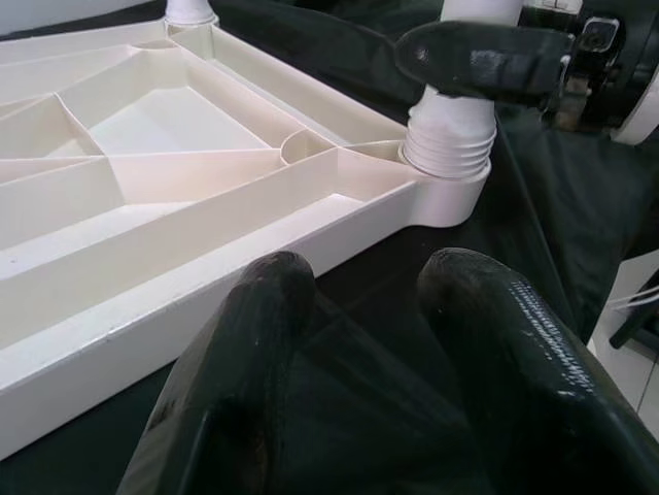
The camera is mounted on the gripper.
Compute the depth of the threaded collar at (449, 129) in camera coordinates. about 19.4 cm
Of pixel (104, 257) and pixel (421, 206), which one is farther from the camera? pixel (421, 206)
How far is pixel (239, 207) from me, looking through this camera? about 19.2 cm
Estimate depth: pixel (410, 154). about 20.8 cm
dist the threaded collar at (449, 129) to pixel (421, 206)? about 4.0 cm
